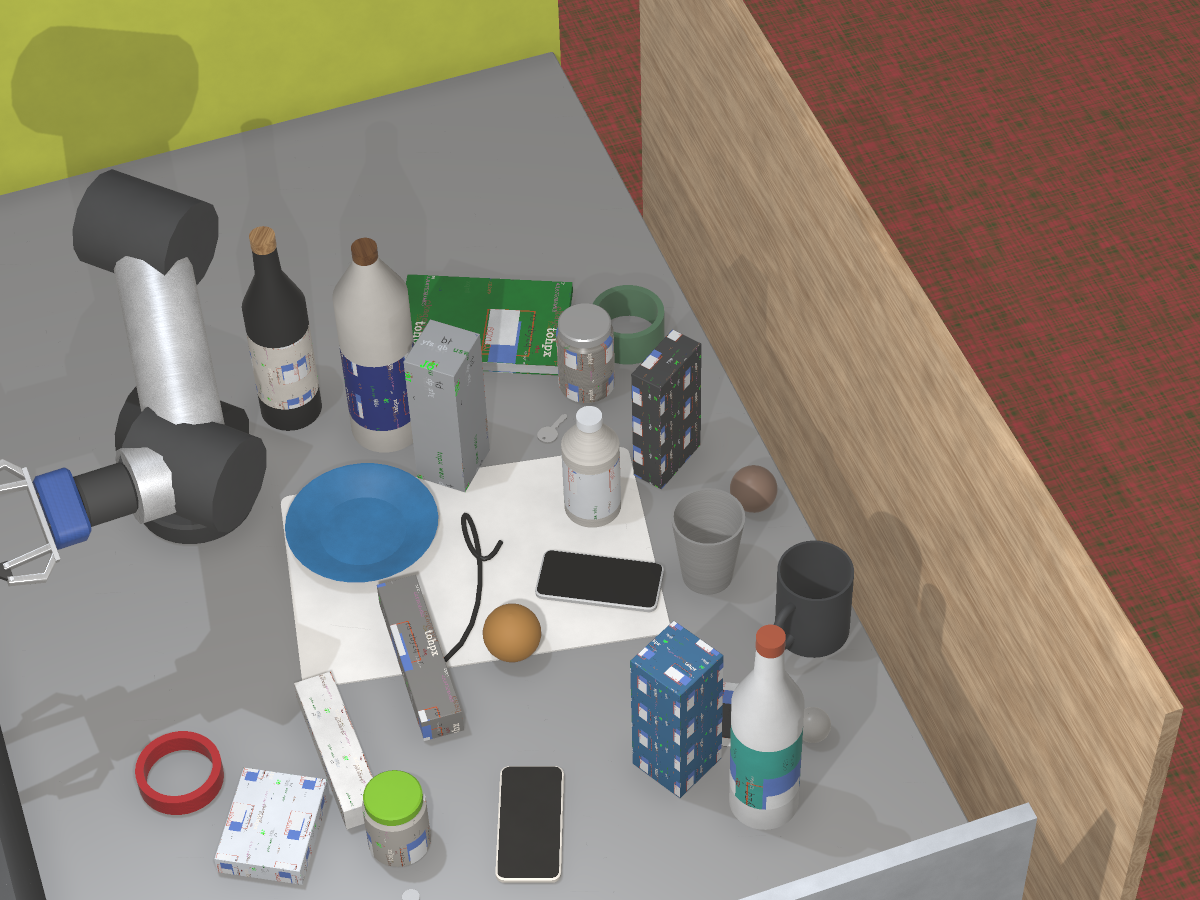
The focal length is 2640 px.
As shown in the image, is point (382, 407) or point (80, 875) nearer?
point (80, 875)

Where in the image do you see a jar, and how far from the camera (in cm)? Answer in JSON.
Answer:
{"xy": [585, 353], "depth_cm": 318.6}

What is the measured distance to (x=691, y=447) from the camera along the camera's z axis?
318.8 cm

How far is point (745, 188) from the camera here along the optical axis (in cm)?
347.0

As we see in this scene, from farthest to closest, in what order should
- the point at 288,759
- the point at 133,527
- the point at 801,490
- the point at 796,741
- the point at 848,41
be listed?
the point at 848,41
the point at 801,490
the point at 133,527
the point at 288,759
the point at 796,741

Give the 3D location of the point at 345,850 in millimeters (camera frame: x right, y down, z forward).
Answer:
(-275, 433, 2852)

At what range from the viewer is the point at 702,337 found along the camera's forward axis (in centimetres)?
332.9

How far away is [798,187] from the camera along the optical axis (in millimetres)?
3254

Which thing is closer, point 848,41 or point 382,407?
point 382,407

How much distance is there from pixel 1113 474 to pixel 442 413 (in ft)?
4.588

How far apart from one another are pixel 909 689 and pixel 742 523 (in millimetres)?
522

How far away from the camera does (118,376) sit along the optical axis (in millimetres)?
3310

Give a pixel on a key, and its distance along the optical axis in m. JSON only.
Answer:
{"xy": [551, 431], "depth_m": 3.229}

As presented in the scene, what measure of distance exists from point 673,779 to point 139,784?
584mm

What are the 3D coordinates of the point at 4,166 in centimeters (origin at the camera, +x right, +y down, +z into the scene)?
(-79.0, -37.6, 349.4)

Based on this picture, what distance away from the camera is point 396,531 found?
10.266 feet

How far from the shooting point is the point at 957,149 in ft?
14.921

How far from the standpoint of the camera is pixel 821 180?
3.161 metres

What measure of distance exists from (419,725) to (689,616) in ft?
1.122
